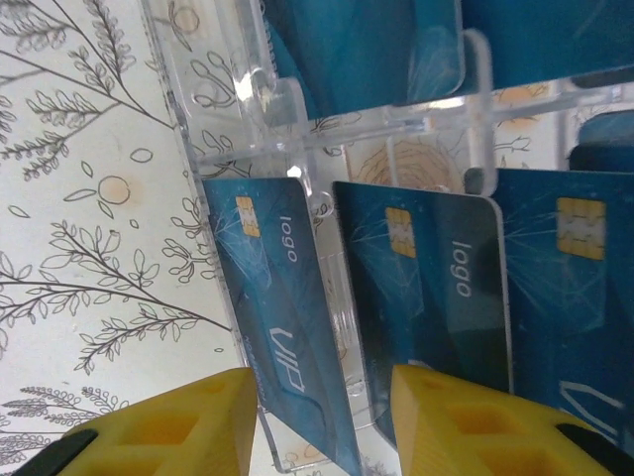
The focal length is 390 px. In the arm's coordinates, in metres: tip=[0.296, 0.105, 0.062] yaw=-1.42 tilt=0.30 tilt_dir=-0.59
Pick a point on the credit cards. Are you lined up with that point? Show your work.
Credit cards: at (283, 318)
Going straight down, the gripper lands at: (319, 372)
Gap right in the image ~ -0.008 m
Gap up in the image ~ 0.009 m
Image right, in the arm's axes = (cos(yaw), sin(yaw)) = (cos(-1.42), sin(-1.42)) = (0.150, -0.989)
Image up, in the arm's axes = (-sin(yaw), cos(yaw)) = (0.989, 0.150)
Move = gap right * image right + gap up * image up = -0.008 * (0.150, -0.989) + 0.009 * (0.989, 0.150) = (0.008, 0.009) m
New position = tip + move = (0.296, 0.105) + (0.008, 0.009) = (0.304, 0.114) m
Length of the move = sqrt(0.008**2 + 0.009**2) = 0.012 m
Lined up (within 0.02 m)? 0.012 < 0.02, so yes
